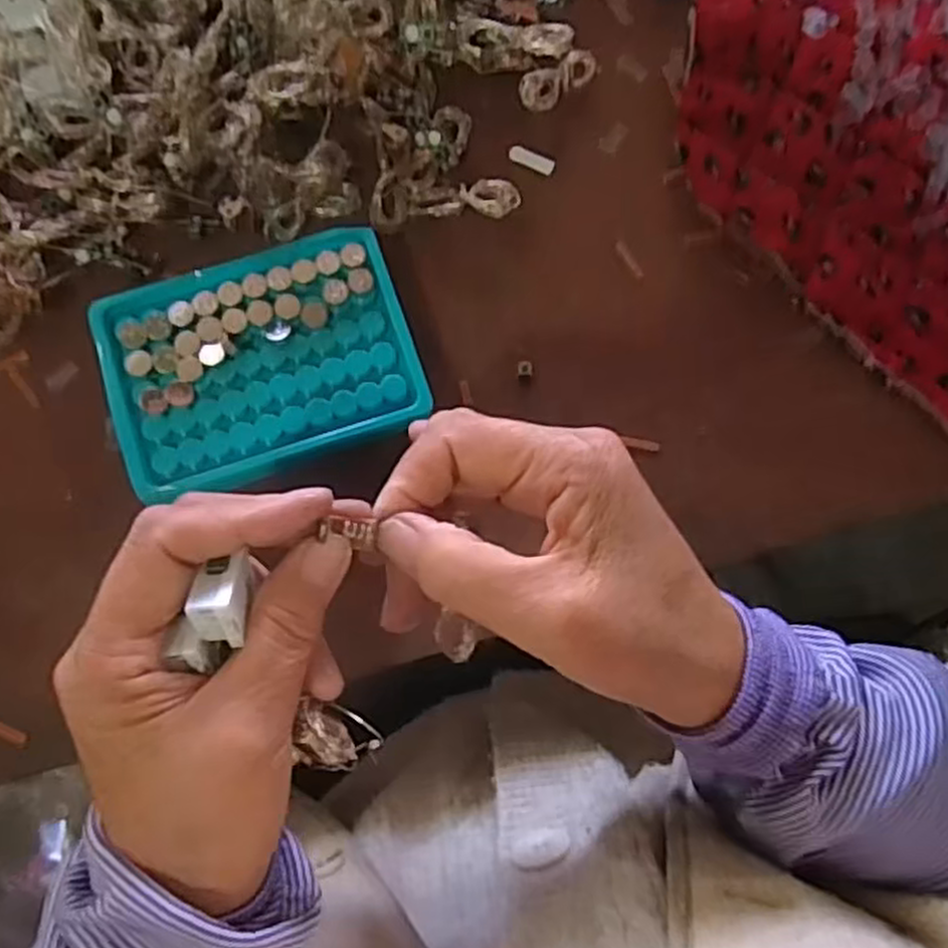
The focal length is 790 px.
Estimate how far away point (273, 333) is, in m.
0.347
